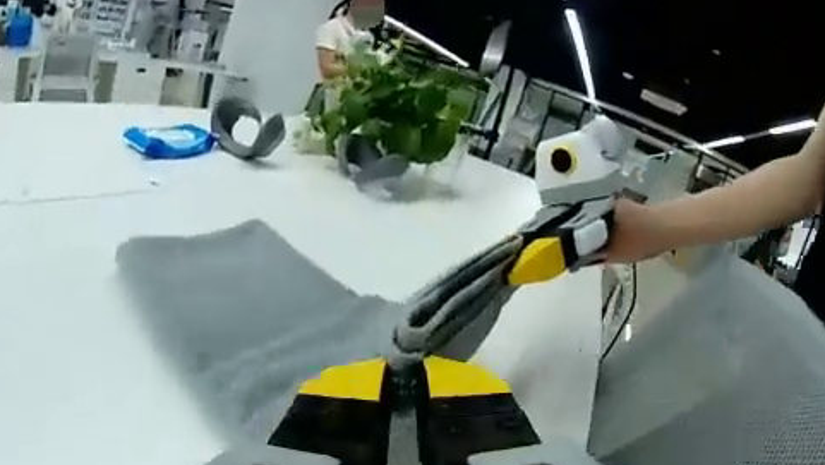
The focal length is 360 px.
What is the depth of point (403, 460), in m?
0.18
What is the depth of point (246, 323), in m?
0.26
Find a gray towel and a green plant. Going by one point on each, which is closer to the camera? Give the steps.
Gray towel: pixel (249, 320), depth ≈ 26.3 cm
Green plant: pixel (398, 102), depth ≈ 76.5 cm
Comparison: 26.3 < 76.5
Answer: gray towel
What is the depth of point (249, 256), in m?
0.35
